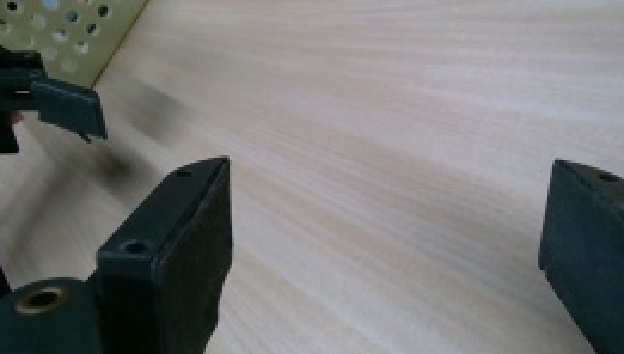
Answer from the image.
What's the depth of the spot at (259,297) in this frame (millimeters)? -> 193 mm
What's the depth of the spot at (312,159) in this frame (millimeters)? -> 204 mm
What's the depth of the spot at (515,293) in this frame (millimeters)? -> 133 mm
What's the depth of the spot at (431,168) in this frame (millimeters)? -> 165 mm
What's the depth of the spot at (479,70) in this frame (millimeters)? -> 168 mm
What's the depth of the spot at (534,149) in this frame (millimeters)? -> 145 mm
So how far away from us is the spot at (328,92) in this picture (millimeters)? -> 214 mm
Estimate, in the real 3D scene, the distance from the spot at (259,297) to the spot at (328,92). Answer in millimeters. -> 86 mm
